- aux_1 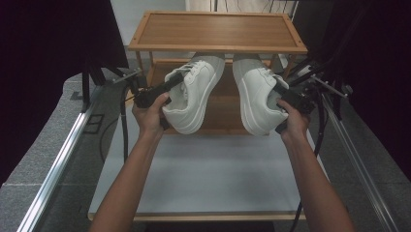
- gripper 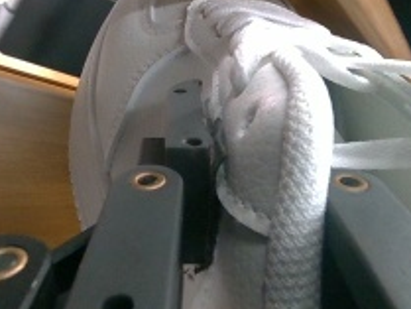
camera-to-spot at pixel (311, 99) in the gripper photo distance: 8.1 centimetres.
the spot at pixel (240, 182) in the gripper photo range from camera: 8.3 centimetres.
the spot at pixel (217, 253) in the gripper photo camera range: 8.7 centimetres.
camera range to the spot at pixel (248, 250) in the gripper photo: 8.0 centimetres.
